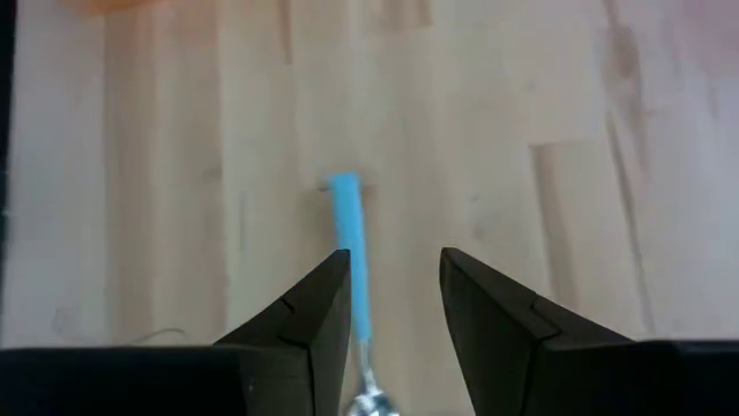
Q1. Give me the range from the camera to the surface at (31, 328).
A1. Around 9.0 inches

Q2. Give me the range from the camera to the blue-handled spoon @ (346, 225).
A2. Around 8.7 inches

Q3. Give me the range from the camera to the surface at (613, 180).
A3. Around 8.8 inches

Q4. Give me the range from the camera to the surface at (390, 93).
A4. Around 9.4 inches

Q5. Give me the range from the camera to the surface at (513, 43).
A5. Around 9.3 inches

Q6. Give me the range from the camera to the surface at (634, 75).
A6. Around 9.0 inches

